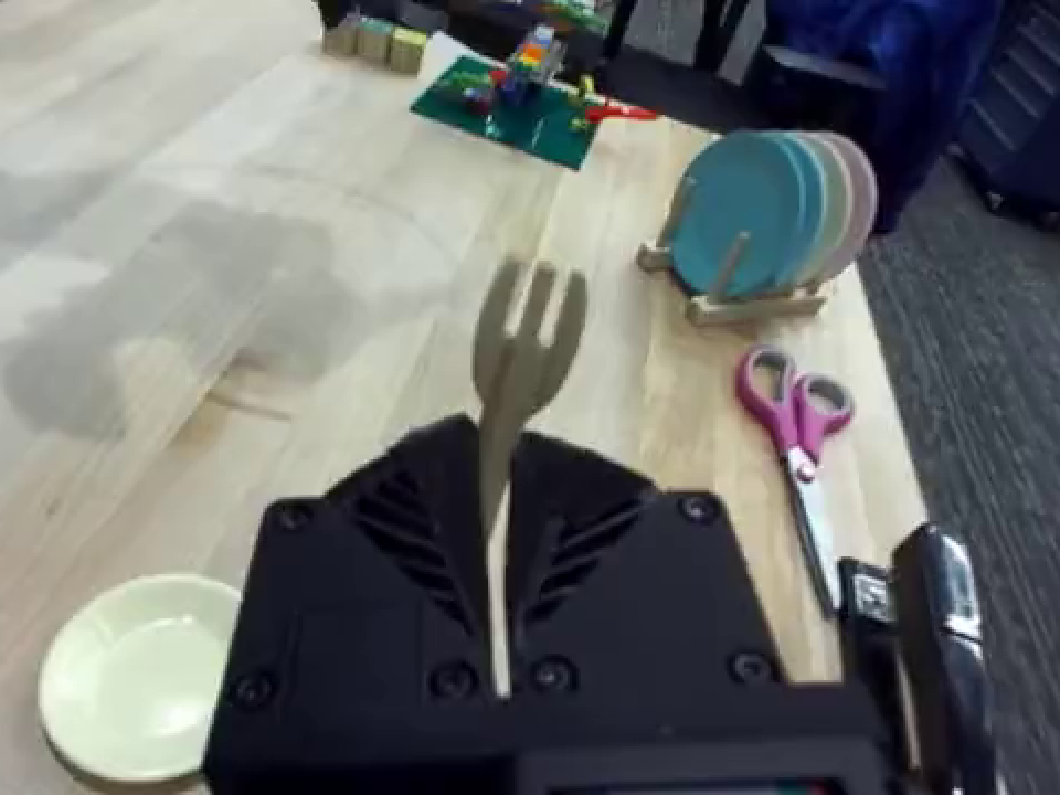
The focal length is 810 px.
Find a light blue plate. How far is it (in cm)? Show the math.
Location: (747, 195)
Endpoints: (688, 205), (816, 230)
Apparent span = sqrt((816 - 688)**2 + (230 - 205)**2) = 130 px
Real span ~ 9.3 cm
Depth = focal length * real span / apparent span = 810 * 9.3 / 130 = 57.9 cm
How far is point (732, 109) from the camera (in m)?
1.730
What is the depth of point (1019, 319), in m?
2.497
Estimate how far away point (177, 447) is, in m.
0.382
